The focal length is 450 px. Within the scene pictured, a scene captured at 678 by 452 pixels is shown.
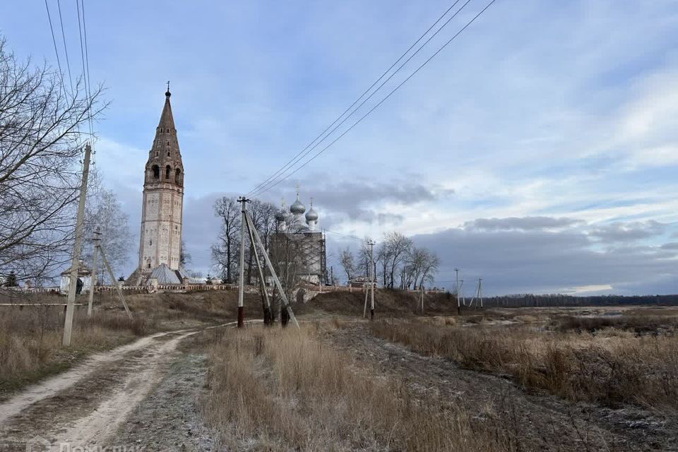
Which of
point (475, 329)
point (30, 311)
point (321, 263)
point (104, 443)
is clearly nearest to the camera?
point (104, 443)

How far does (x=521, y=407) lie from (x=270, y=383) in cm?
493

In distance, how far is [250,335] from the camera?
17.7m

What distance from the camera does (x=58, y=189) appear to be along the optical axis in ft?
23.5

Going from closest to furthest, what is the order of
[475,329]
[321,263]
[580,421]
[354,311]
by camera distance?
[580,421] < [475,329] < [354,311] < [321,263]

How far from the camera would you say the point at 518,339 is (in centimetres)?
1848

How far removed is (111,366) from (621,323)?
34.7m

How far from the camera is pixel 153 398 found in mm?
8258

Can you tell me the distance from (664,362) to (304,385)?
874 cm

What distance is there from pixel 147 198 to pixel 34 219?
6037cm

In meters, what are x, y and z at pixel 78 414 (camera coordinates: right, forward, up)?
(-3.92, 6.82, -2.83)

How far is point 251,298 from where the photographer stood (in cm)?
5459

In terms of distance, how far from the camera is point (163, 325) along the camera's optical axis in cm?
2975

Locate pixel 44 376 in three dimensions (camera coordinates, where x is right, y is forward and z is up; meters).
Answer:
(-6.30, 9.70, -3.22)

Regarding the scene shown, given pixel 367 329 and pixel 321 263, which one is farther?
pixel 321 263

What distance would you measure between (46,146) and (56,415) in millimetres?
4032

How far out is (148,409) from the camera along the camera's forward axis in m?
7.36

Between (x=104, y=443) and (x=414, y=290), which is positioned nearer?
(x=104, y=443)

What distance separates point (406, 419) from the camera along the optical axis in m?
6.10

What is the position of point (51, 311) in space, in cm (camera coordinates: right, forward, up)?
(-1294, 2042, -383)

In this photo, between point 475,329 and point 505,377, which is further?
point 475,329

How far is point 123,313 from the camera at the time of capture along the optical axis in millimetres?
28516

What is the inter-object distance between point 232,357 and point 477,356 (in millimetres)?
7548
